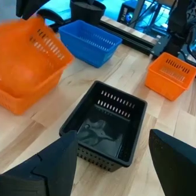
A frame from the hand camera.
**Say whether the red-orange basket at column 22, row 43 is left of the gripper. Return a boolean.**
True

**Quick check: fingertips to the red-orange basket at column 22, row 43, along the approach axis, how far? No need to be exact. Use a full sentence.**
Looking down the gripper's axis, the fingertips are behind the red-orange basket at column 22, row 43 by 25 centimetres.

